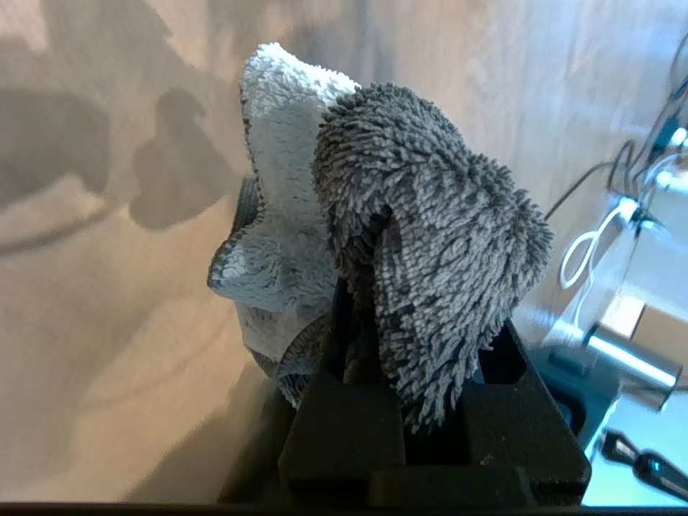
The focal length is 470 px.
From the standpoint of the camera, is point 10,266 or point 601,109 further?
point 601,109

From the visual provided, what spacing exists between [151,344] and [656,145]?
124.4 cm

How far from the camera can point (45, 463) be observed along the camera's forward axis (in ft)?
1.11

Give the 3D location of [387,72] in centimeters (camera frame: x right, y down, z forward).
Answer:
(3.7, -15.5, 39.0)

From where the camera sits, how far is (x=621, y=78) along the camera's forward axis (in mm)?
785

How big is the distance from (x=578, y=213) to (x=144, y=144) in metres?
0.86

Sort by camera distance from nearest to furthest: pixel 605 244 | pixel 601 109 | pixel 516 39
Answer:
1. pixel 516 39
2. pixel 601 109
3. pixel 605 244

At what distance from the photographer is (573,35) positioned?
0.60 meters

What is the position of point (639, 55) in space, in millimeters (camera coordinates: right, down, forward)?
(527, -361, 801)

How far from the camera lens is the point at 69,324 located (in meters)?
0.31

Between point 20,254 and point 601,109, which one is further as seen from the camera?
point 601,109

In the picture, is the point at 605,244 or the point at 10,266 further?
the point at 605,244

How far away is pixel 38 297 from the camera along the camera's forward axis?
292mm

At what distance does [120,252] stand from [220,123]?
4.28 inches

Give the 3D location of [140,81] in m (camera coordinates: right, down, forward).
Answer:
(-0.119, -0.103, 0.281)

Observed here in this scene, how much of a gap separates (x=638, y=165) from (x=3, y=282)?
1235 mm

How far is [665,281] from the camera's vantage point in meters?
1.44

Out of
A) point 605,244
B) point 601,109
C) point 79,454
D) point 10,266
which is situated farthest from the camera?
point 605,244

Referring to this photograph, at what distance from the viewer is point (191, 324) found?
0.38 metres

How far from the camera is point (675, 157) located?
121.6cm

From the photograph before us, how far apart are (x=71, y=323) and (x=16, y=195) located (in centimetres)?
9.3

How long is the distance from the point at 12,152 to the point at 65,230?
0.173 ft

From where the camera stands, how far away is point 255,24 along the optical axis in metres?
0.30
